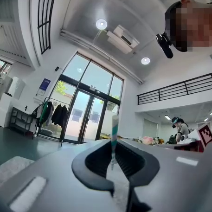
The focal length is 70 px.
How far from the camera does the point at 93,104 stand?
352.5cm

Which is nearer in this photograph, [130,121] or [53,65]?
[53,65]

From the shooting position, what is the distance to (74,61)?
10.821 feet

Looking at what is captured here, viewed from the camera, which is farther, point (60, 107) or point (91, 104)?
point (91, 104)

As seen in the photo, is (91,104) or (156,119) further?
(156,119)

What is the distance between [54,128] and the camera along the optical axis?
2.572m

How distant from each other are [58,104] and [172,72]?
6.196 m

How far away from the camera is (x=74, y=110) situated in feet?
9.929

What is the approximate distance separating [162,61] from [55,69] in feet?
21.436

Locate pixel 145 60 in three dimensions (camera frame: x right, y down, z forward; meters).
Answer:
(2.314, -2.770, 3.365)

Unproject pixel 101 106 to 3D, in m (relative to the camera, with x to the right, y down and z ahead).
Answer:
(-0.225, 0.000, 3.737)

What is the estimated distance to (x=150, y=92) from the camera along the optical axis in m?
3.980

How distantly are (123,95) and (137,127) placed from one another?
2443 millimetres

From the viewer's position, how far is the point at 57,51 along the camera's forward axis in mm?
2531

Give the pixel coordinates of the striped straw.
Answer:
(114, 126)

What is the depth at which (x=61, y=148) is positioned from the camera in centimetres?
191.2

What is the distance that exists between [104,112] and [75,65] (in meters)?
2.953

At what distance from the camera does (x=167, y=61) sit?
3.212 m
